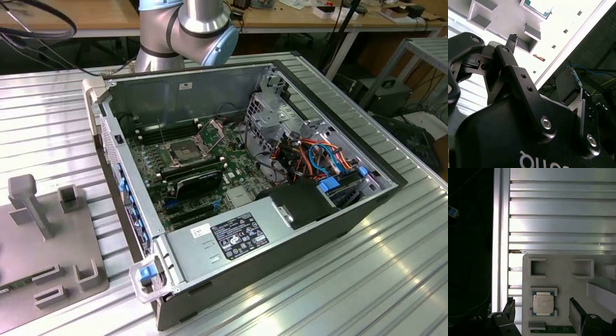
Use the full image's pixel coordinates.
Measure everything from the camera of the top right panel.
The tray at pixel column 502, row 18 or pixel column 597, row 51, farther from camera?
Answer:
pixel column 597, row 51
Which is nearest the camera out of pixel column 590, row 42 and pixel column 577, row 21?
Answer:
pixel column 577, row 21
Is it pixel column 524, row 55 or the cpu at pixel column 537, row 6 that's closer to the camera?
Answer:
the cpu at pixel column 537, row 6
